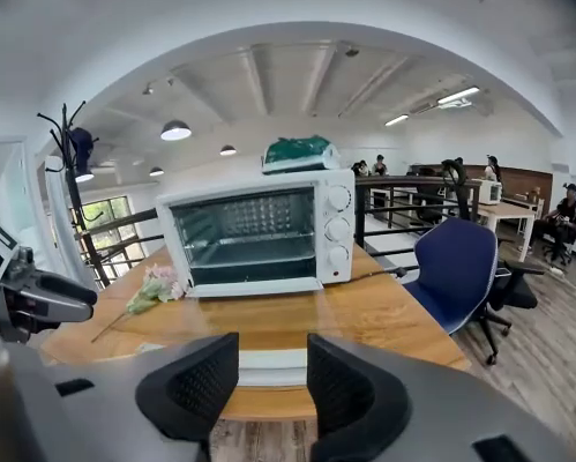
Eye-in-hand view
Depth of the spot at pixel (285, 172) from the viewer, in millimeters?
372 millimeters
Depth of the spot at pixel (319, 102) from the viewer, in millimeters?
4715 millimeters
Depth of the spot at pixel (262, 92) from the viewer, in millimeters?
4015 millimeters
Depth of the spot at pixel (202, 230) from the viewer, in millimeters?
477 millimeters
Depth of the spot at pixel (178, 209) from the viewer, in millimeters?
358 millimeters
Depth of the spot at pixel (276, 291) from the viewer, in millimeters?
369 millimeters
